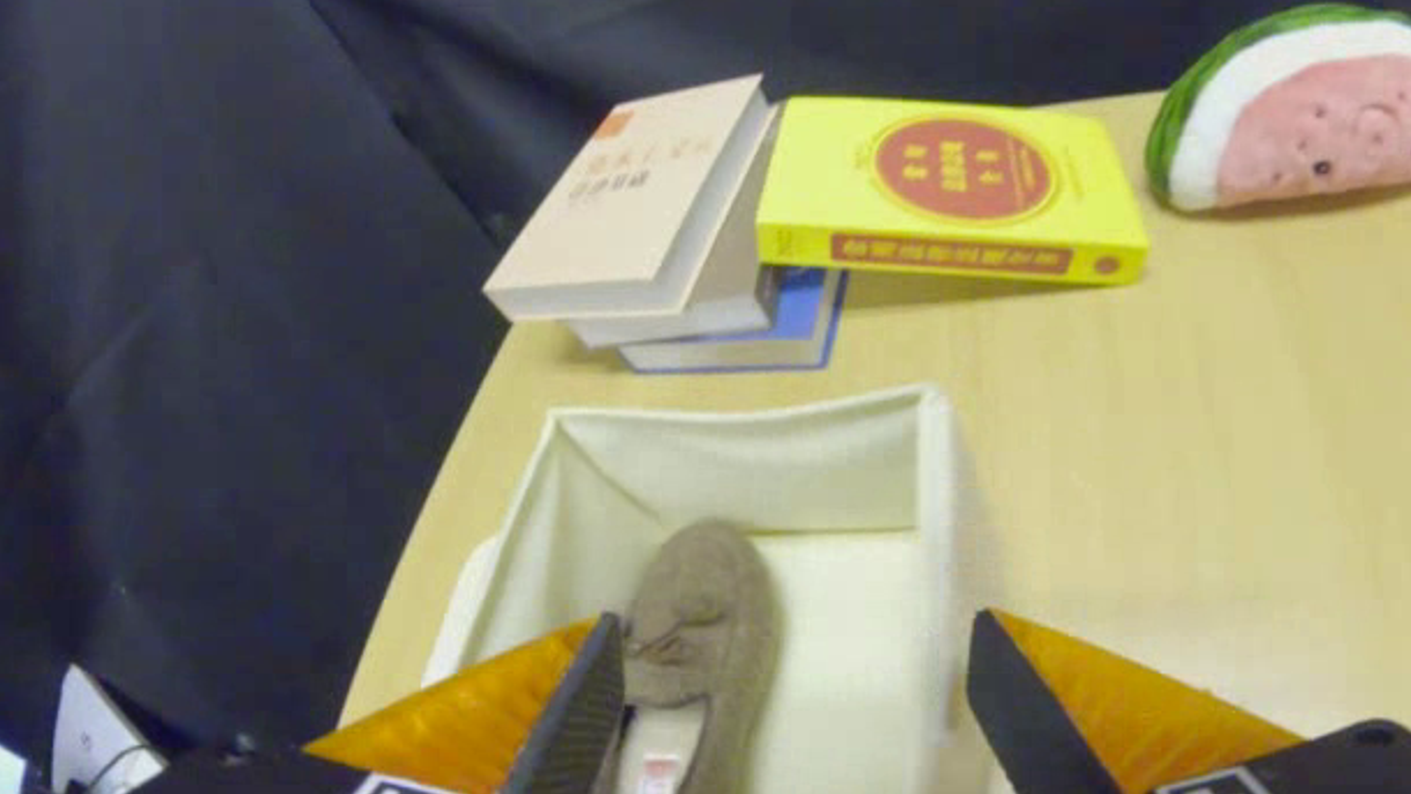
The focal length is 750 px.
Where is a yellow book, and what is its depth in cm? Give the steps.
Pixel: (919, 188)
Edges: (766, 178), (1138, 201)
Size in pixels = sqrt((1138 - 766)**2 + (201 - 178)**2) = 373 px
Real size ~ 26.8 cm
Depth = focal length * real size / size in pixels = 750 * 26.8 / 373 = 53.9 cm
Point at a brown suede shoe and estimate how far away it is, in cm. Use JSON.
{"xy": [704, 616], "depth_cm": 34.1}
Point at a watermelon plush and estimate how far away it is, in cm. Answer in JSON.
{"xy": [1331, 103], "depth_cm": 41.2}
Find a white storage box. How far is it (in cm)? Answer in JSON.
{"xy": [847, 484], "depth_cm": 34.1}
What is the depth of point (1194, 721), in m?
0.09
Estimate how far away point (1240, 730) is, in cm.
8.1
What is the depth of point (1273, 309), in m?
0.43
